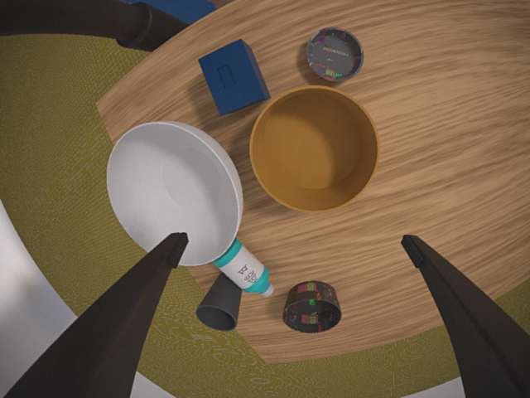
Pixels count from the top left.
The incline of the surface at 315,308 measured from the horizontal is 0°.
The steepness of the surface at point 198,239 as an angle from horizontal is 56°.
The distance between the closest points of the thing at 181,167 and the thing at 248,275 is 2.1cm.
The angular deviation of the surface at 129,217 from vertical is 9°.
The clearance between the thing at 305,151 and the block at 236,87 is 0.9cm.
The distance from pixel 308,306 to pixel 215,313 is 20.9cm.
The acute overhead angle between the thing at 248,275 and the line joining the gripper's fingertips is 49°.
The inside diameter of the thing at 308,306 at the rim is 12.1cm.
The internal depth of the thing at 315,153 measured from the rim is 7.0cm.
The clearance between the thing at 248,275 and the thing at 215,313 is 1.3cm.
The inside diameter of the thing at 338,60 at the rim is 7.5cm.
